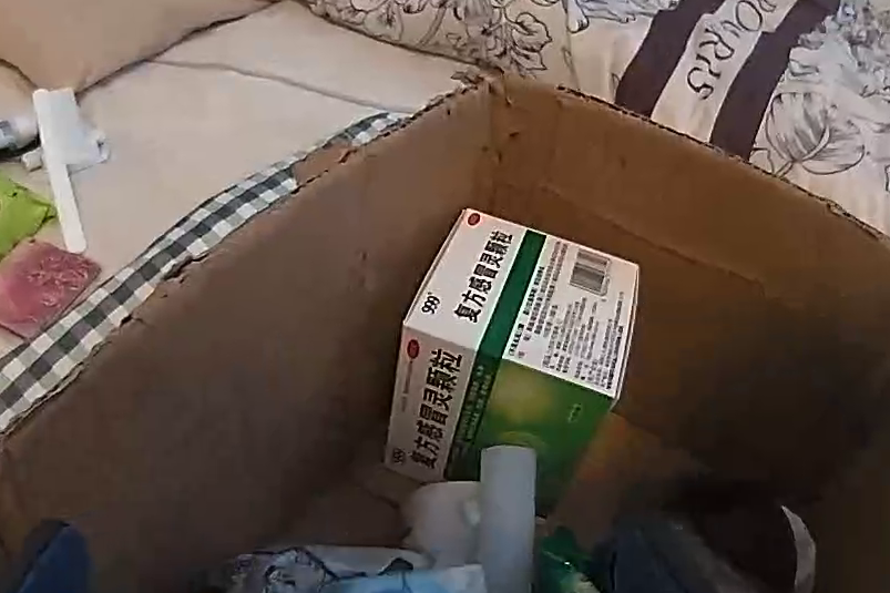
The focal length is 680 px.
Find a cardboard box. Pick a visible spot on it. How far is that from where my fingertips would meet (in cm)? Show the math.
Where the fingertips would meet: at (349, 516), depth ≈ 13.1 cm
Cardboard box: at (521, 321), depth ≈ 23.1 cm
Forward = object depth − fingertip depth = 23.1 − 13.1 = 10.0 cm
Right of the fingertips ≈ 5.9 cm
Down from the fingertips ≈ -4.0 cm
Total distance = √(forward² + right² + down²) = √(10.0² + 5.9² + (-4.0)²) = 12.3 cm
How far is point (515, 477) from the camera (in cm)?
22.0
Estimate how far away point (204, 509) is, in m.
0.204
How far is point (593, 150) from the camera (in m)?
0.246
